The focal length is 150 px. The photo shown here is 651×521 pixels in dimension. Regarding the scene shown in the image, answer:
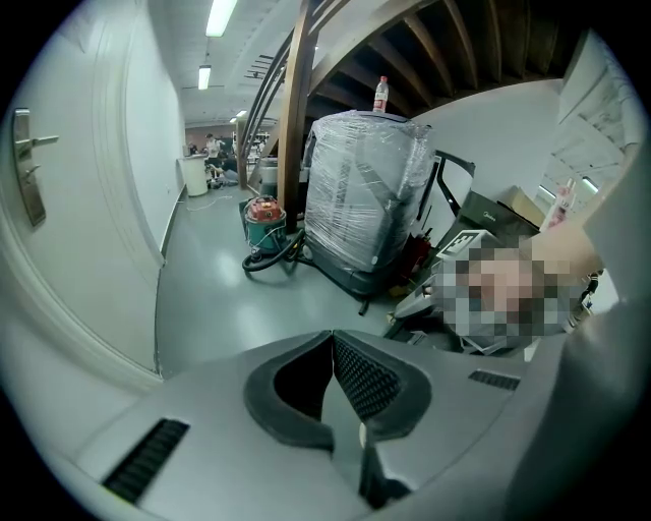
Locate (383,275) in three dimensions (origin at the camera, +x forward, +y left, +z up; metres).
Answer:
(0.991, -0.382, -0.110)

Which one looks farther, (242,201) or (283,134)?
(242,201)

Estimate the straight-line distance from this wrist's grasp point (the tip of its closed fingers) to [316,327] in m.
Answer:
0.831

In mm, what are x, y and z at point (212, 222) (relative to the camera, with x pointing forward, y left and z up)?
(1607, 1422, 452)

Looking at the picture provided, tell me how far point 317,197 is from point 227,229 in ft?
3.938

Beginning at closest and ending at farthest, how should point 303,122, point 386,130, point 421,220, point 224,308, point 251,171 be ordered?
point 386,130 < point 224,308 < point 303,122 < point 421,220 < point 251,171

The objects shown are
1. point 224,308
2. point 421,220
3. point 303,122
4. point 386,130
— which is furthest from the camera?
point 421,220

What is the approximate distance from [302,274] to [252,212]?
61.4 cm

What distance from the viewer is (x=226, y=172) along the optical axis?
8.650 feet

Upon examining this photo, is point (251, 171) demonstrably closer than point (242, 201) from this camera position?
No

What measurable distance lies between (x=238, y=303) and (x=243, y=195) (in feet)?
7.187

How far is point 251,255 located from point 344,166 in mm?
953

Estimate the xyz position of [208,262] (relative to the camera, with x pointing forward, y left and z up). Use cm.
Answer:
(111.9, 102.0, -2.7)

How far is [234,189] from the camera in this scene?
2.600 meters

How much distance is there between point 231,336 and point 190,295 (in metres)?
0.473

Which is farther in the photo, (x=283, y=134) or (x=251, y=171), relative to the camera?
(x=251, y=171)

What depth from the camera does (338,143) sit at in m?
0.694

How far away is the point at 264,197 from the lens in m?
1.137

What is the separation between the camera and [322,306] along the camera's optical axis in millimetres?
975

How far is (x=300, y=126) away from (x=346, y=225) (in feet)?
3.022

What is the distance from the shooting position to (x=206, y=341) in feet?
2.200

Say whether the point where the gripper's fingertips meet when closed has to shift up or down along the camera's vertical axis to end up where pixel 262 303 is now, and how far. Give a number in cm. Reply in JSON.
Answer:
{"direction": "down", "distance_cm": 23.8}

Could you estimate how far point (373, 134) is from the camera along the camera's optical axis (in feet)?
1.881

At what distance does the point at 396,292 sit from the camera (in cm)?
111.8

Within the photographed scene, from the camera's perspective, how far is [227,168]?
8.438 ft

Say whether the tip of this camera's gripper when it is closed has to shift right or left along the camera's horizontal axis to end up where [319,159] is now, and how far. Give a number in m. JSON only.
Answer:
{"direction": "left", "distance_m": 0.051}

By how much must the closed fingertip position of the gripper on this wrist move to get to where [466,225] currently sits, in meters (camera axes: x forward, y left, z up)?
(0.333, -0.504, 0.177)
